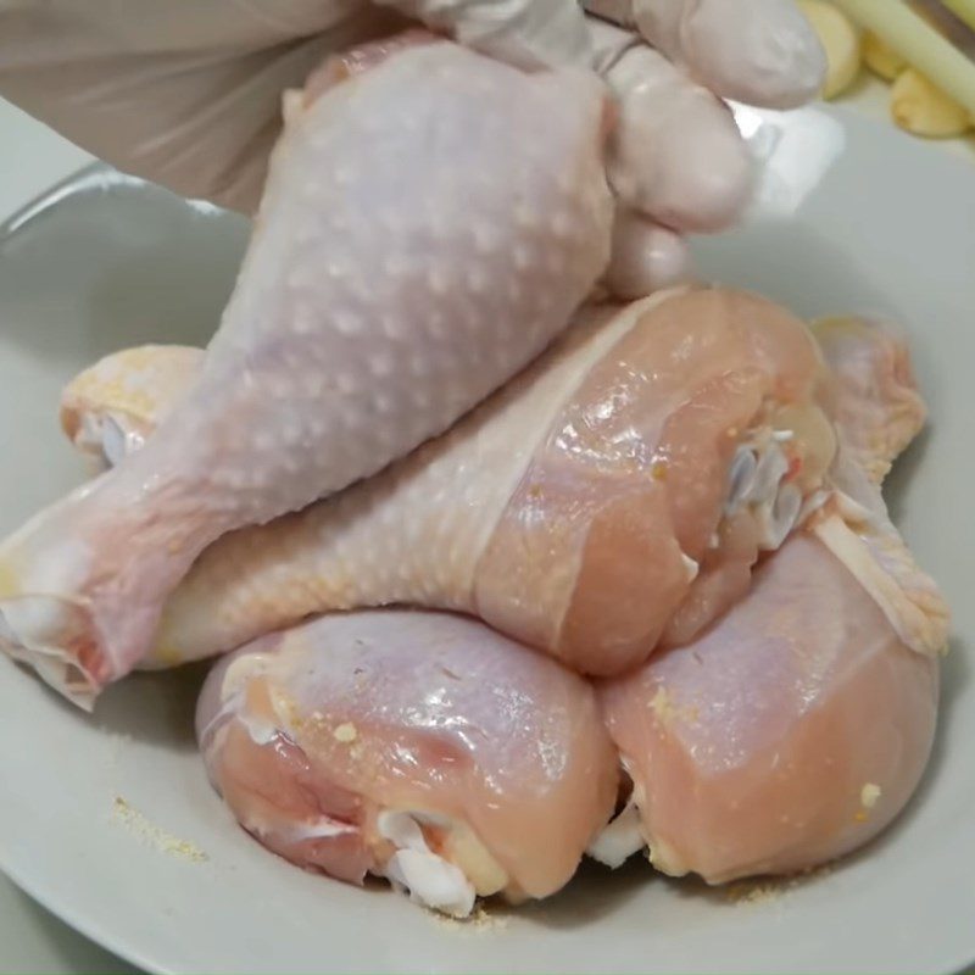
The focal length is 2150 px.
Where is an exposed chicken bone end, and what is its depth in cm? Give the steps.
Location: (438, 869)
Opposite edges: (377, 824), (494, 893)
Size in pixels = sqrt((494 - 377)^2 + (893 - 824)^2) = 136 px
Physical size: about 2.3 cm
Depth = focal length * physical size / size in pixels = 2150 * 2.3 / 136 = 36.4 cm
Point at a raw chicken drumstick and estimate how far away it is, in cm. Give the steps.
Location: (552, 496)
Opposite edges: (168, 606), (826, 423)
Size in pixels = sqrt((826 - 168)^2 + (606 - 423)^2) = 683 px
Physical size: about 11.6 cm
Depth = focal length * physical size / size in pixels = 2150 * 11.6 / 683 = 36.5 cm
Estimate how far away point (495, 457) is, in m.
0.367
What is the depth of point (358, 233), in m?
0.350
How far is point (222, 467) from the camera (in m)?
0.362
